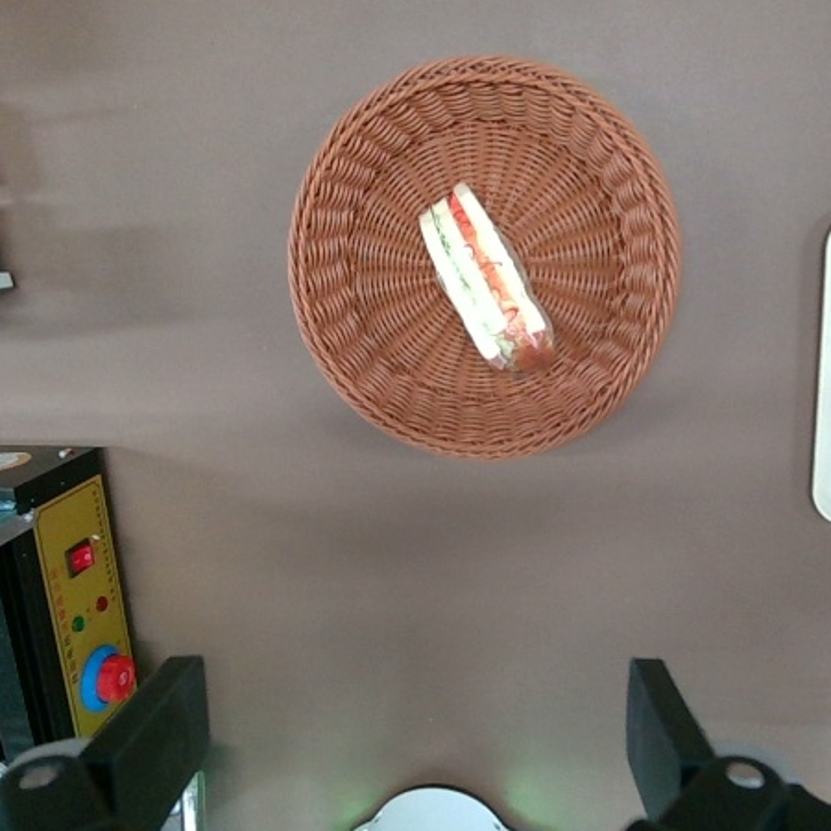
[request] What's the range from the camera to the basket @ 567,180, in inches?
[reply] 21.7in.
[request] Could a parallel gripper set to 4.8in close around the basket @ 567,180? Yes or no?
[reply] No.
